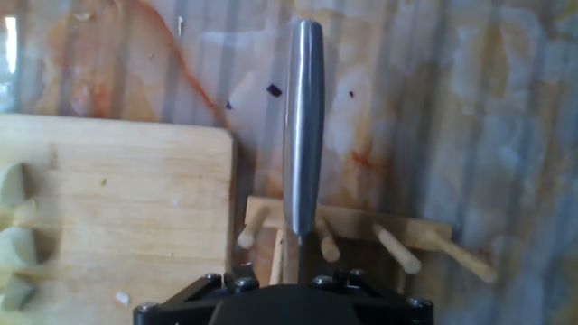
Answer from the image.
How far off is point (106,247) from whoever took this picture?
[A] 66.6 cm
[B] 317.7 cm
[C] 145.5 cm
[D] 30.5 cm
D
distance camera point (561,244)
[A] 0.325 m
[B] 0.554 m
A
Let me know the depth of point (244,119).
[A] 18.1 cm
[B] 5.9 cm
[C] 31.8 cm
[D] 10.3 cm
C
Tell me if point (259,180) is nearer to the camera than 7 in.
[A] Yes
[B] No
B
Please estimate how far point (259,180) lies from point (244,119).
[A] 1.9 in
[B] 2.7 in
A
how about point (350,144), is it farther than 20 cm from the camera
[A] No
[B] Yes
B
